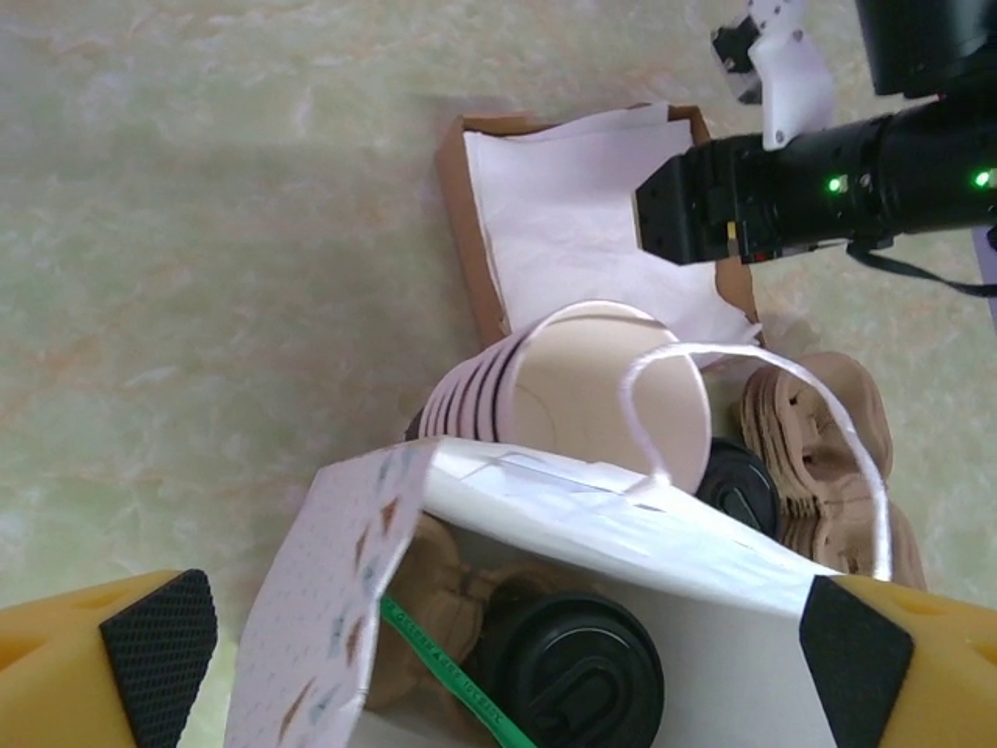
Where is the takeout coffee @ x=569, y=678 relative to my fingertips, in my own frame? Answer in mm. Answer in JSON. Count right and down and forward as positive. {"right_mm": 29, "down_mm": 184, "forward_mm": 106}
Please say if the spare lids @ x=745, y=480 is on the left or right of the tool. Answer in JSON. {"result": "right"}
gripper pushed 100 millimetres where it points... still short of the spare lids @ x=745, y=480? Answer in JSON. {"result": true}
